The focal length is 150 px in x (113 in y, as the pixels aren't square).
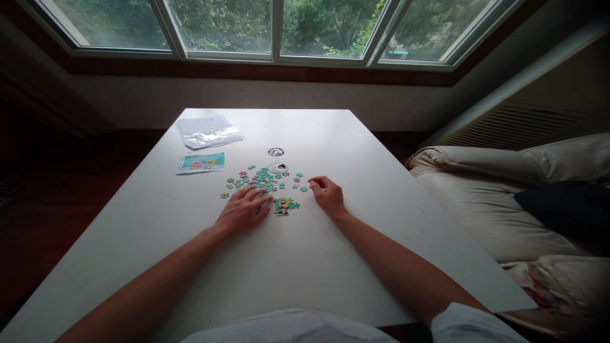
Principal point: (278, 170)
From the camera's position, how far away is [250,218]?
1.096 ft

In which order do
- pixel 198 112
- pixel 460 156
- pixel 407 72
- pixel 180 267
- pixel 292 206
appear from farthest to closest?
pixel 407 72, pixel 460 156, pixel 198 112, pixel 292 206, pixel 180 267

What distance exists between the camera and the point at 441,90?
1470 millimetres

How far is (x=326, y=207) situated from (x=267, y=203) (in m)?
0.156

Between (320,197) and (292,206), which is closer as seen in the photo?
(320,197)

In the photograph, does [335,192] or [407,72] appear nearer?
[335,192]

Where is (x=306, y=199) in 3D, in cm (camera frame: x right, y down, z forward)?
(8.0, 10.9, 41.9)

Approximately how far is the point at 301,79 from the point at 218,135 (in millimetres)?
1250

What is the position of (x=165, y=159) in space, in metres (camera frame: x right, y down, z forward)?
(-0.397, -0.054, 0.522)

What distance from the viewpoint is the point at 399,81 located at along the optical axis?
1381 millimetres

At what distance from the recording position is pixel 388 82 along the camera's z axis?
4.627ft

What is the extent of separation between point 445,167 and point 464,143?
0.869 metres

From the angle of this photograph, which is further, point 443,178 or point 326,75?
point 326,75

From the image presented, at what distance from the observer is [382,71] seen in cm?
126.8

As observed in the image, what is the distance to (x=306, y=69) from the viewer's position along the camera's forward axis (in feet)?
4.110

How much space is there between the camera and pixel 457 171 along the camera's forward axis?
1045 mm

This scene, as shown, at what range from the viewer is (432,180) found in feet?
3.656

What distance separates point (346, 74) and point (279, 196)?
158.7 centimetres

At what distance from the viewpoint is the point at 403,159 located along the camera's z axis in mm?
2268

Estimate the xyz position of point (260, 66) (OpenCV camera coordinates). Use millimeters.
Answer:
(-152, -1143, 1234)

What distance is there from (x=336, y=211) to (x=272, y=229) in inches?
6.12

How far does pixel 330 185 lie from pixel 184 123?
0.739 m

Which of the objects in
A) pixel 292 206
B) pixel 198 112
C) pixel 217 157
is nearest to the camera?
pixel 292 206
